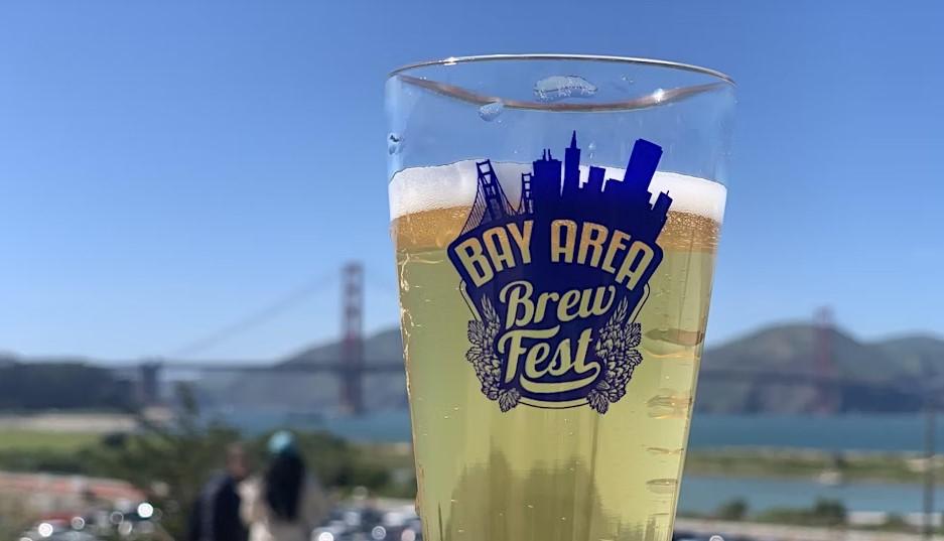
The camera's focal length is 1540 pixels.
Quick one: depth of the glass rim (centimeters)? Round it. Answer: Approx. 38 cm.
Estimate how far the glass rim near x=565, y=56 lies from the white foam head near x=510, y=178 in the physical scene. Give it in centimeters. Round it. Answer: Approx. 3 cm.
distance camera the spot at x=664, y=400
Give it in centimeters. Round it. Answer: Approx. 39 cm.
